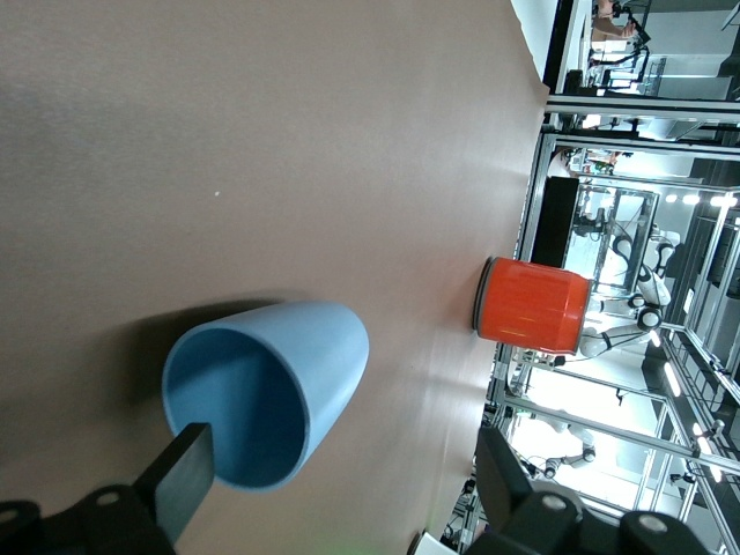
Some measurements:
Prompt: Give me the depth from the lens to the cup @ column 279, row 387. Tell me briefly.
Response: About 0.249 metres from the camera.

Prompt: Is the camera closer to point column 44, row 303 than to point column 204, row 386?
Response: yes

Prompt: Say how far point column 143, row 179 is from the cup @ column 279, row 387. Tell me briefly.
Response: I get 0.129 metres.

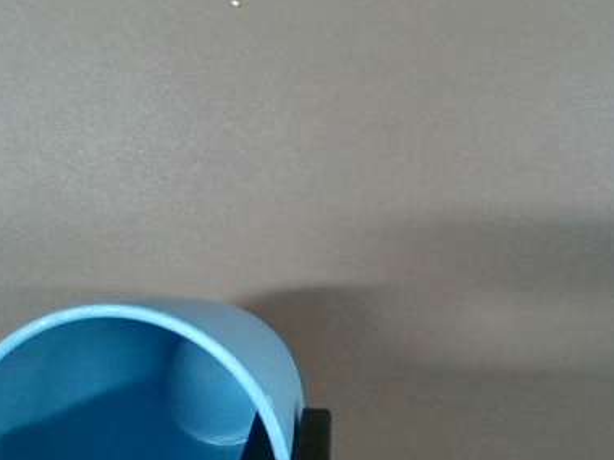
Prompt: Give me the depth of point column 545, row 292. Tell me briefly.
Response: About 0.245 metres from the camera.

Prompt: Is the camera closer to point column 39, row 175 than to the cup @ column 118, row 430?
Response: no

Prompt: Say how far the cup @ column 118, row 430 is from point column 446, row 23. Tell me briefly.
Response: I get 0.187 metres.

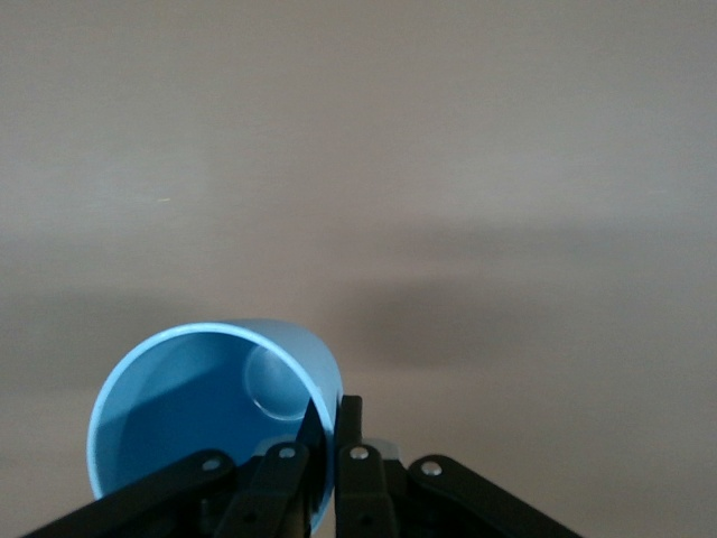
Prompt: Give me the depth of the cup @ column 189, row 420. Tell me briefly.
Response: About 0.172 metres from the camera.

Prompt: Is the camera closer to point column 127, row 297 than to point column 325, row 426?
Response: no

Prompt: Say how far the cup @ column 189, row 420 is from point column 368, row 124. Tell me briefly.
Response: I get 0.271 metres.

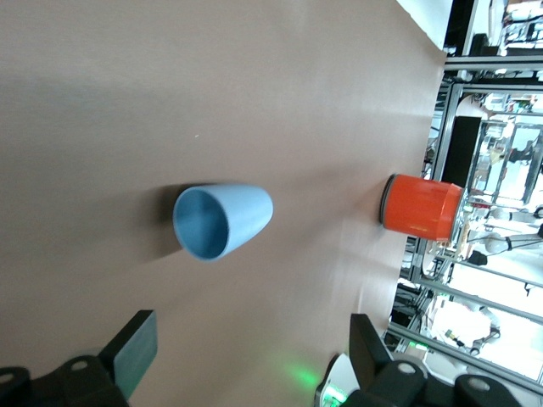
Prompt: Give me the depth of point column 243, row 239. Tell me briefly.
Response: About 0.339 metres from the camera.

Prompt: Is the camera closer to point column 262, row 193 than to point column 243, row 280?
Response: yes

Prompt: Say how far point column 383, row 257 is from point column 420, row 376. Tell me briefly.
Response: I get 1.090 metres.

